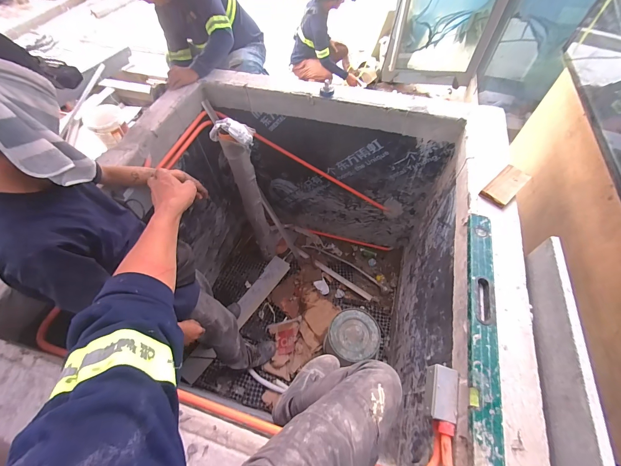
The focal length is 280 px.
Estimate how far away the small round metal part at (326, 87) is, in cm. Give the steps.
Opposite edges: (327, 79), (327, 97)
Physical size ~ 8.1 cm
Apparent size = 97 - 79 = 18 px
Depth = focal length * physical size / apparent size = 280 * 8.1 / 18 = 126.0 cm
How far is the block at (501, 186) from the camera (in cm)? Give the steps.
Opposite edges: (520, 169), (491, 202)
Physical size ~ 14.2 cm
Apparent size = sqrt((520 - 491)**2 + (202 - 169)**2) = 44 px
Depth = focal length * physical size / apparent size = 280 * 14.2 / 44 = 90.4 cm
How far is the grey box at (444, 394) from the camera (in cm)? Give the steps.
Opposite edges: (443, 365), (440, 420)
Physical size ~ 13.1 cm
Apparent size = sqrt((443 - 440)**2 + (420 - 365)**2) = 55 px
Depth = focal length * physical size / apparent size = 280 * 13.1 / 55 = 66.7 cm
